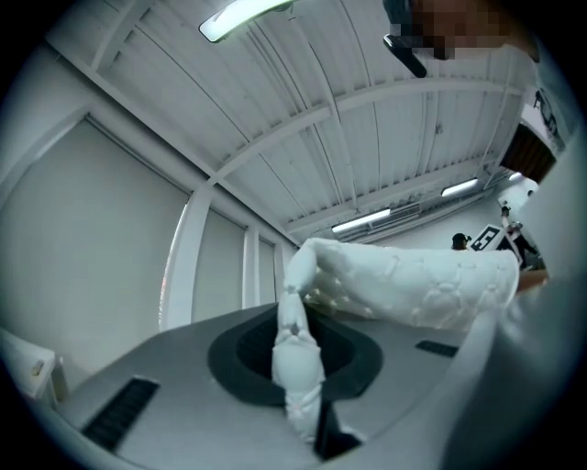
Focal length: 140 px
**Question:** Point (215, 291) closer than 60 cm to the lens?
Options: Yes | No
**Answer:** No

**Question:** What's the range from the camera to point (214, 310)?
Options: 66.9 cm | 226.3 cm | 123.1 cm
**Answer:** 123.1 cm

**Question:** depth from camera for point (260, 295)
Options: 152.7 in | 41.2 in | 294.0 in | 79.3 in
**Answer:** 79.3 in

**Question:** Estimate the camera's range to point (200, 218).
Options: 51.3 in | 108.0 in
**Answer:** 51.3 in

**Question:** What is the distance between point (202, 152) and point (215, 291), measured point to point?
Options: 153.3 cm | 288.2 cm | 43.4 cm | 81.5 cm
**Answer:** 153.3 cm

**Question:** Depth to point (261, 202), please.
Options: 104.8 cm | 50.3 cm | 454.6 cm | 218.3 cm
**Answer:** 218.3 cm

